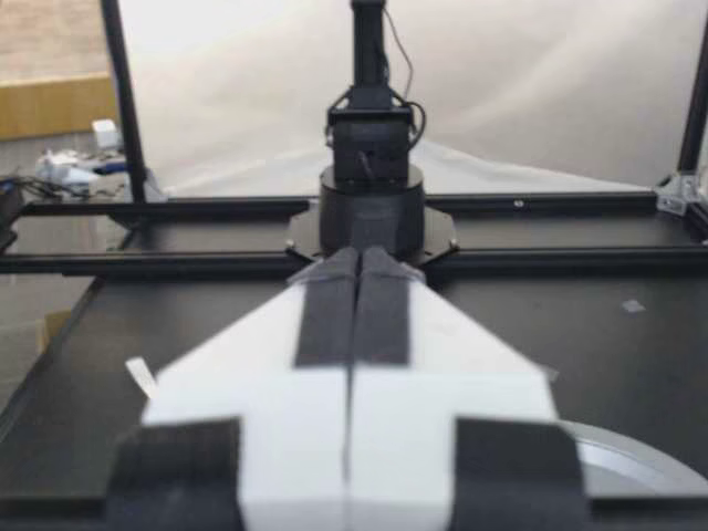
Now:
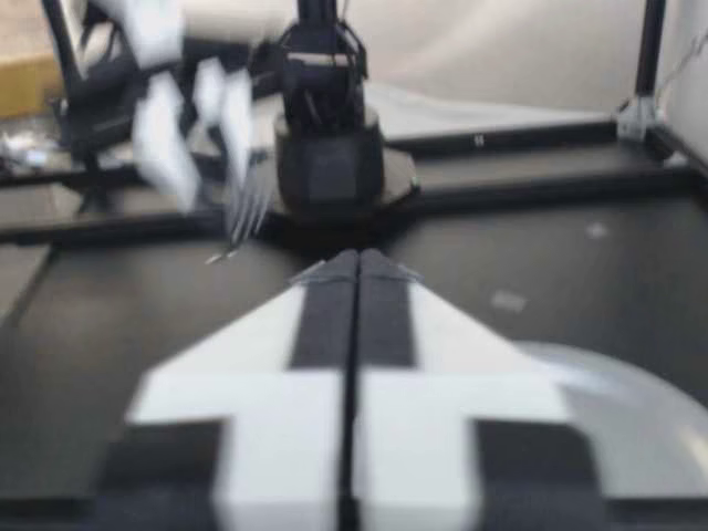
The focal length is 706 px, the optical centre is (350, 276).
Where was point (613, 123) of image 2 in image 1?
[653, 197]
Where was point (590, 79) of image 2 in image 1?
[632, 151]
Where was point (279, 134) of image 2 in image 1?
[325, 187]
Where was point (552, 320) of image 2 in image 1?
[583, 396]
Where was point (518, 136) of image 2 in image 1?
[557, 203]
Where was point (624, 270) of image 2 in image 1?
[657, 350]
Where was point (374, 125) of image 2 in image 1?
[418, 184]
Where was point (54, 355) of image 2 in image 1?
[92, 388]
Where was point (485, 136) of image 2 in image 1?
[525, 201]
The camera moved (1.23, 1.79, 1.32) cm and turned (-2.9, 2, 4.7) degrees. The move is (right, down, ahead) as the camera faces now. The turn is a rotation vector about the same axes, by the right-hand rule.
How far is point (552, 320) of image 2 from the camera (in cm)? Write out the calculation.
In image 1: (583, 396)
Lens distortion: small
Corrected for the turn = (583, 396) rotated by (2.9, -2, -4.7) degrees = (562, 340)
Parallax in y = 340 - 320 = 20 px
Pixels from centre = 340 - 276 = 64 px
Depth = (focal length × move down - pixels from centre × move ahead) / parallax = (706 × 1.79 - 64 × 1.32) / 20 = (1263.74 - 84.48) / 20 = 1179.26 / 20 = 59.0 cm
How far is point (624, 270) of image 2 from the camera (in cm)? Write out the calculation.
In image 1: (657, 350)
Lens distortion: small
Corrected for the turn = (657, 350) rotated by (2.9, -2, -4.7) degrees = (631, 289)
Parallax in y = 289 - 270 = 19 px
Pixels from centre = 289 - 276 = 13 px
Depth = (focal length × move down - pixels from centre × move ahead) / parallax = (706 × 1.79 - 13 × 1.32) / 19 = (1263.74 - 17.16) / 19 = 1246.58 / 19 = 65.6 cm
